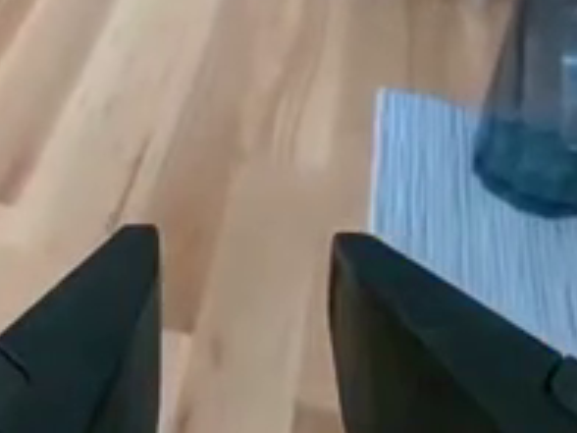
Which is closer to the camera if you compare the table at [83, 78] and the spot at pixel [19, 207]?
The nearer one is the spot at pixel [19, 207].
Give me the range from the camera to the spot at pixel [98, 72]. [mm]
I'd estimate 501 mm.
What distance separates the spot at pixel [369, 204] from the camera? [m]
0.471 m from the camera.
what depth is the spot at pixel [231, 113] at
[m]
0.500 m, roughly.
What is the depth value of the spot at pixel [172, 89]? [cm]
It's roughly 50.4 cm from the lens.
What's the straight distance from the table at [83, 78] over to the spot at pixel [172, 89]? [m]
Roughly 0.047 m in a straight line.
